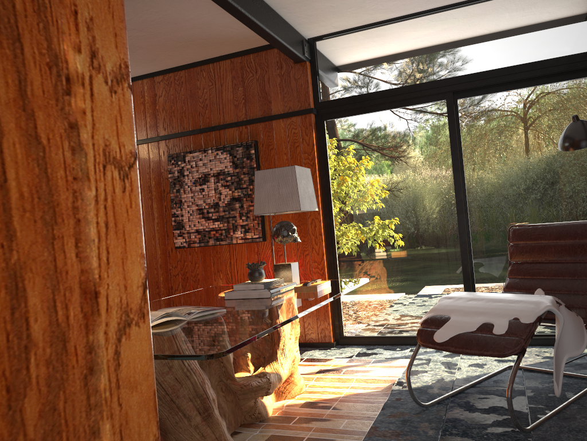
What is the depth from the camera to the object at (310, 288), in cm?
287.2
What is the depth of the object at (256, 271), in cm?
289.7
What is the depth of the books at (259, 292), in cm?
287.0
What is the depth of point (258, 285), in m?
2.866
